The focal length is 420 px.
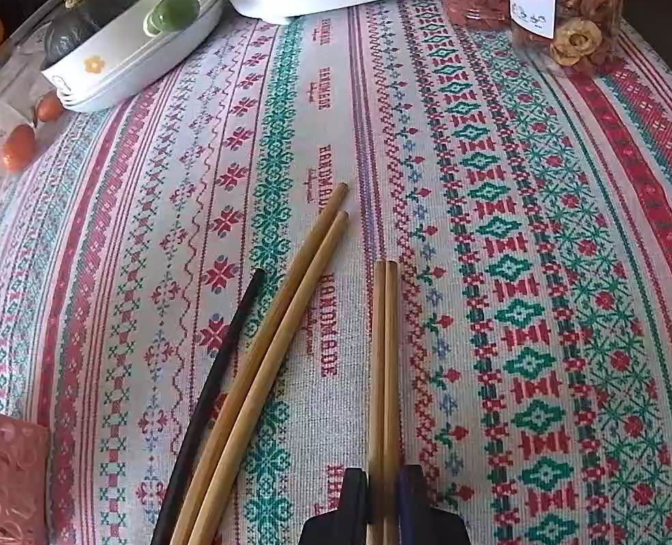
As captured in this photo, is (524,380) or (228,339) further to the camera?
(228,339)

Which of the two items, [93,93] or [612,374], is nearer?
[612,374]

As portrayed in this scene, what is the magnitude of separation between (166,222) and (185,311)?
0.059 m

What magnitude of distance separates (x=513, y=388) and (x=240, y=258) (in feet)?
0.400

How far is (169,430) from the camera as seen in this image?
0.152m

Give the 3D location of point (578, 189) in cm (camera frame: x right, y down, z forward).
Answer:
(9.4, -3.8, 14.7)

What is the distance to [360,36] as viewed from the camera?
241mm

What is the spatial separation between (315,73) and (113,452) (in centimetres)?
22.6

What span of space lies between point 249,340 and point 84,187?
207 millimetres

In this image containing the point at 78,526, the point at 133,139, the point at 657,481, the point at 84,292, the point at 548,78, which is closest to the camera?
the point at 657,481

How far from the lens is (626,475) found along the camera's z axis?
0.304ft

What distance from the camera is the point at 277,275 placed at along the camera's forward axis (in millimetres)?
170

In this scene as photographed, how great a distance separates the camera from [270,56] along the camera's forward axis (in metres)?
0.260

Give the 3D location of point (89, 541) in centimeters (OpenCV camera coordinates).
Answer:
(-12.0, 11.3, 14.0)

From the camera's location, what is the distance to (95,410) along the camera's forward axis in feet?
0.560

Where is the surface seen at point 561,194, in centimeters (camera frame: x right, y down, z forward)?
(8.6, -3.5, 14.8)

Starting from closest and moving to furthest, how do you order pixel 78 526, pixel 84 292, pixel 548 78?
1. pixel 78 526
2. pixel 548 78
3. pixel 84 292

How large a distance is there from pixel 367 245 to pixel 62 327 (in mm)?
179

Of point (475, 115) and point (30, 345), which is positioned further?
point (30, 345)

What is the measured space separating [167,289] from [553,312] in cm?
16.3

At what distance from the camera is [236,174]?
0.208 meters

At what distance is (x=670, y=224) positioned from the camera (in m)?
0.127

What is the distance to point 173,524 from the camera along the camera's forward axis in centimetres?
13.0
